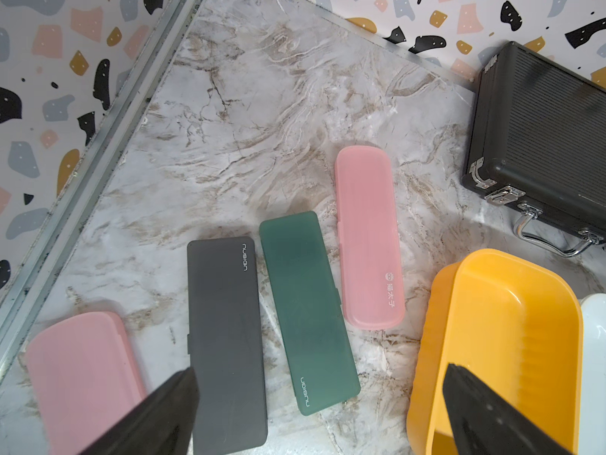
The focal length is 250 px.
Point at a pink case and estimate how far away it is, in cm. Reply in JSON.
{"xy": [374, 307], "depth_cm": 30.2}
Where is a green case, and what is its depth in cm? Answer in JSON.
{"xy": [323, 373], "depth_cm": 26.9}
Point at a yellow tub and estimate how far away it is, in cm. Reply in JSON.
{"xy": [508, 305], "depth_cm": 34.8}
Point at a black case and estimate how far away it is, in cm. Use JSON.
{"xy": [568, 150], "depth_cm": 34.0}
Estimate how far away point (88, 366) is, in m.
0.239
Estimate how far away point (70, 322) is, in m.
0.243
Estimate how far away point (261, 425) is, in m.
0.249
